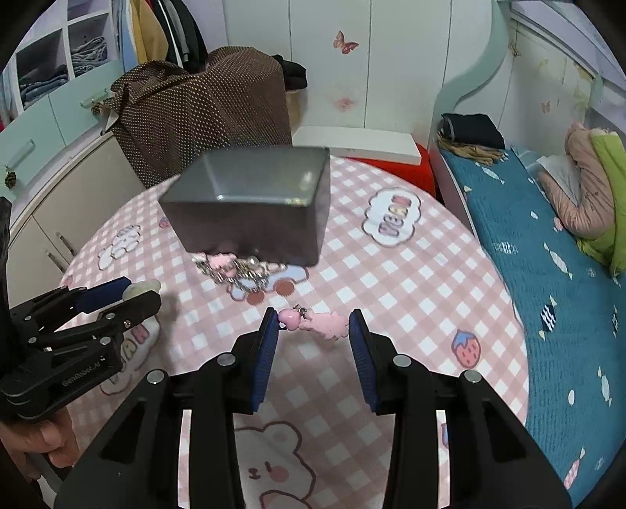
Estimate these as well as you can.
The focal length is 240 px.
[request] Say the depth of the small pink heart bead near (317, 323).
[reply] Its depth is about 12.5 cm.
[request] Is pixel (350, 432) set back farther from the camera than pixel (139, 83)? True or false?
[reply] False.
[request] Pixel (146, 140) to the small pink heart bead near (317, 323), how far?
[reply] My estimate is 87.5 cm.
